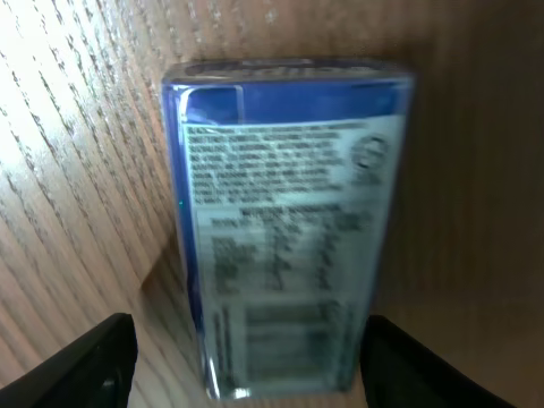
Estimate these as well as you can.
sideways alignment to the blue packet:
Right 7 mm
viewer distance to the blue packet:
64 mm
